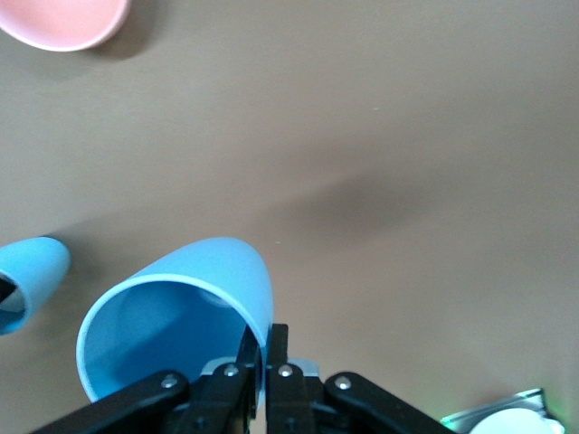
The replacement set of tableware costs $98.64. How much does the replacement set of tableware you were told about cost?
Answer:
$98.64
How far is the point at 430,407 located from the point at 490,234, in cm?
Answer:
approximately 30.2 centimeters
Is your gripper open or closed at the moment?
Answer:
It is closed on the rim of a cup.
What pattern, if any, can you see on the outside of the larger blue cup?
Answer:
None, it's plain
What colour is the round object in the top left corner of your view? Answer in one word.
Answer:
Pink
